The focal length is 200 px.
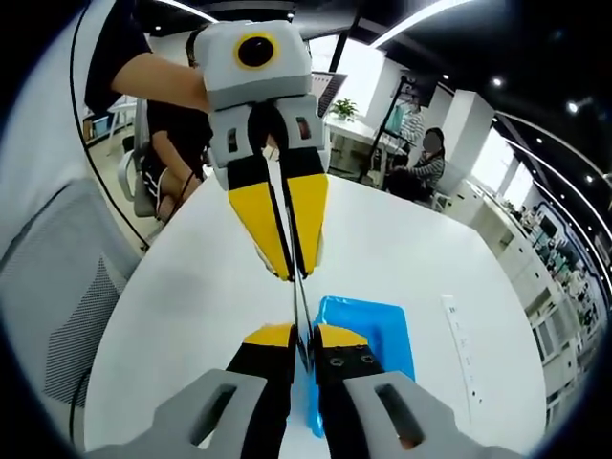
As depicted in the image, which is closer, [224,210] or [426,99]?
[224,210]

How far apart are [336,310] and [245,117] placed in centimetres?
23.1

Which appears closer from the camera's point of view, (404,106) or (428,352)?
(428,352)

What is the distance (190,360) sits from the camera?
16.7 centimetres

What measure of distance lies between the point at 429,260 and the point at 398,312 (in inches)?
11.11

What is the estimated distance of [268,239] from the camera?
0.089 metres

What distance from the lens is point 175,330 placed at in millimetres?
187

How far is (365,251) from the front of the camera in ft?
1.321

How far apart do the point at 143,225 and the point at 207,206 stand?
123.2 cm

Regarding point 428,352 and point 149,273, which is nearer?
point 149,273

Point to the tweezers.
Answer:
(298, 310)

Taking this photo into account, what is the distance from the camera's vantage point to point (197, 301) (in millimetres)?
228

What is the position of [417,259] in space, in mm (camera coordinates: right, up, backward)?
(266, -64, -434)

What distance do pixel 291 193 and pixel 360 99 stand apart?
4419 mm

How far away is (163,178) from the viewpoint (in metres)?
0.627

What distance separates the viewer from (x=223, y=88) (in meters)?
0.104

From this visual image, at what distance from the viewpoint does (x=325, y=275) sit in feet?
1.072

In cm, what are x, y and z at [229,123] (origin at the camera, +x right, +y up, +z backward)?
(-5.3, 7.5, -11.7)
